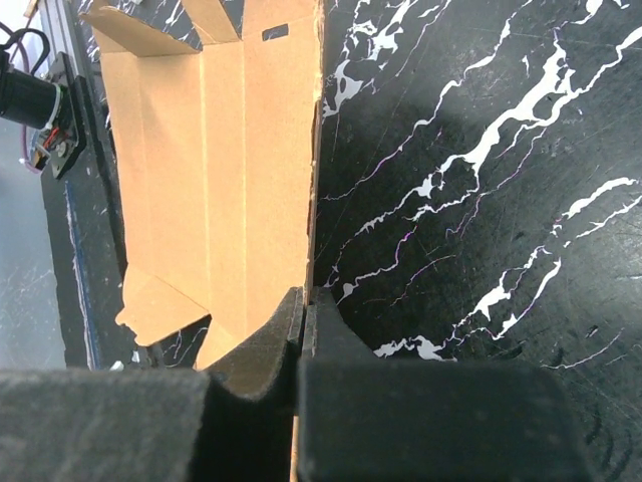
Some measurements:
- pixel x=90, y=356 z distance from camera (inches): 16
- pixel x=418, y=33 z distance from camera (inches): 10
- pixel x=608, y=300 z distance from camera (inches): 6
